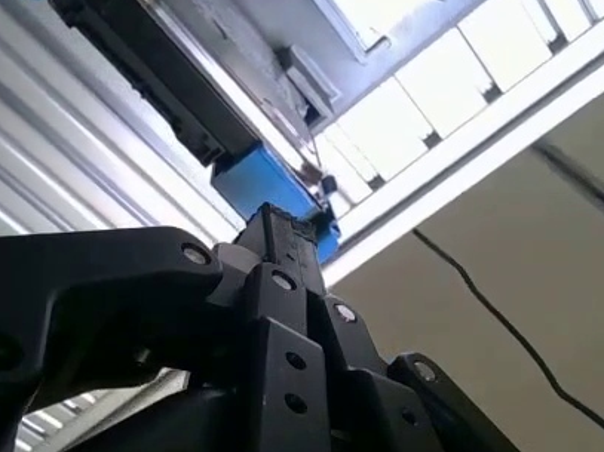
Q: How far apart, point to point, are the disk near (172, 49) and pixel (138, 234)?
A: 71 millimetres
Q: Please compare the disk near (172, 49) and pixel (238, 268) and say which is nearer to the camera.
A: pixel (238, 268)
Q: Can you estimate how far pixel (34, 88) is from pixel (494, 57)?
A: 244 millimetres
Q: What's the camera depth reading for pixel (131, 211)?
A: 349 millimetres
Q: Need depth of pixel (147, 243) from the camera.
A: 105 millimetres
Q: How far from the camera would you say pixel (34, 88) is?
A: 308 millimetres
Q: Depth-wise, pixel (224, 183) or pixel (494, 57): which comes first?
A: pixel (224, 183)
